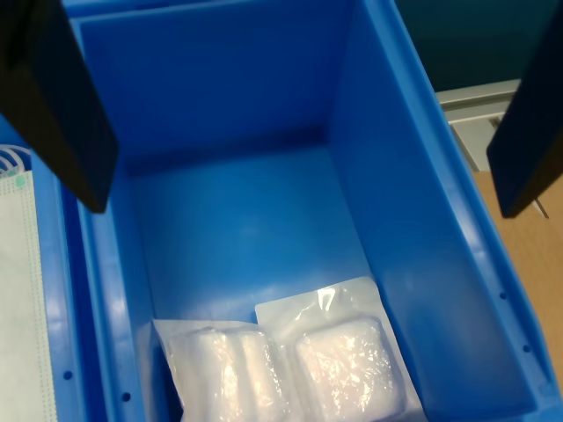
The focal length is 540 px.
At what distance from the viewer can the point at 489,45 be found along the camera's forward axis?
430 mm

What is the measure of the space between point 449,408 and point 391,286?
7.1 centimetres

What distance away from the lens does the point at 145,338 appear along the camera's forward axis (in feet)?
0.737

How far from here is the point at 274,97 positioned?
327mm

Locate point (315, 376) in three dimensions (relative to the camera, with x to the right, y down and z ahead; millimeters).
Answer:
(16, 83, 272)

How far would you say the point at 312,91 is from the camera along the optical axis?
13.05 inches

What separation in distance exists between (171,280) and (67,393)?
0.455 ft

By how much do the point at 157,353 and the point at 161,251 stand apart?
7.9 centimetres

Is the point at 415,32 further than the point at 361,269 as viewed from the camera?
Yes

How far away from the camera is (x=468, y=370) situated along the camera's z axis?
23.0 cm

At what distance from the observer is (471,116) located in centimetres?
42.8

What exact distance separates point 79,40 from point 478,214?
0.191 meters

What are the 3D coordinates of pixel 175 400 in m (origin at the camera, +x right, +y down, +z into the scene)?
(-0.052, 0.091, 0.262)

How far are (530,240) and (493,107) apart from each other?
124 mm

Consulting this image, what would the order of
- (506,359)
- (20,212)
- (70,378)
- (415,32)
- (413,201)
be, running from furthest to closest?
(415,32), (20,212), (413,201), (506,359), (70,378)

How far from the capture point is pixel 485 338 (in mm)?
213

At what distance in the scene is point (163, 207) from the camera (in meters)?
0.337

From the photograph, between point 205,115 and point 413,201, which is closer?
point 413,201

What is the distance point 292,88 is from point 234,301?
0.130m

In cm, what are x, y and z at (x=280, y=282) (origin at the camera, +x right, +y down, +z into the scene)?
(-0.2, 4.3, 32.0)

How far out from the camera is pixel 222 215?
0.339 metres

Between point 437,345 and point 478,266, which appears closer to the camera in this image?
point 478,266

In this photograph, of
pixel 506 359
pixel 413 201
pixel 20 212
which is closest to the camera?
pixel 506 359
